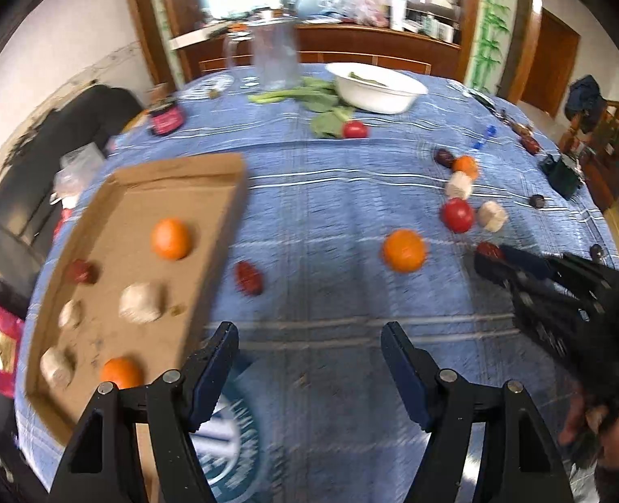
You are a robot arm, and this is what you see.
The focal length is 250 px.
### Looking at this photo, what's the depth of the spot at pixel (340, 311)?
Somewhere near 17.1 centimetres.

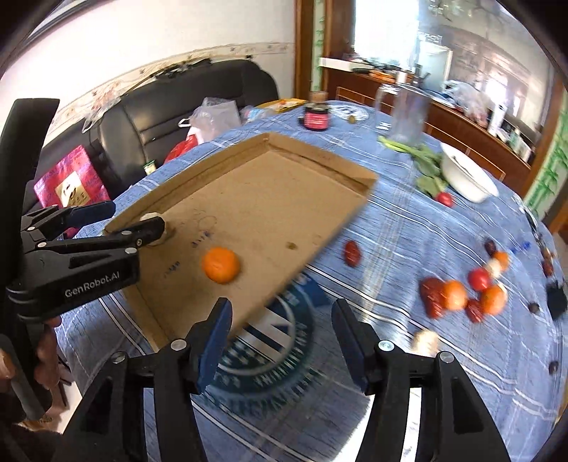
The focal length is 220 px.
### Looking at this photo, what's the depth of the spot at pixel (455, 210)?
Somewhere near 27.4 centimetres.

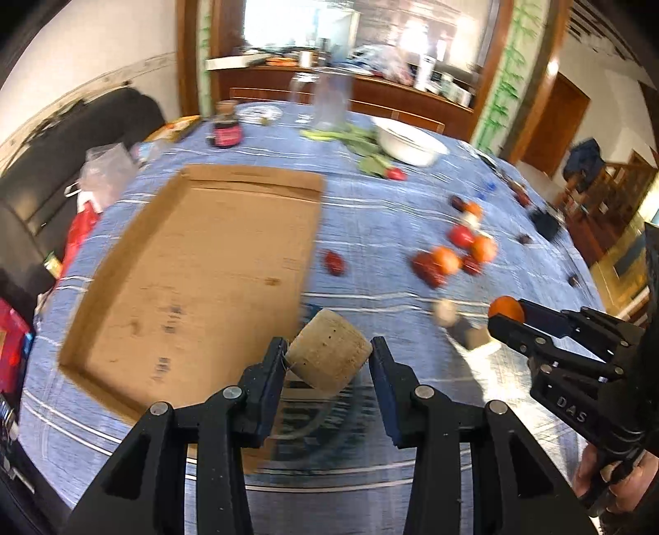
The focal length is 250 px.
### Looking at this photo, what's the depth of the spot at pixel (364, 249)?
Somewhere near 28.0 centimetres.

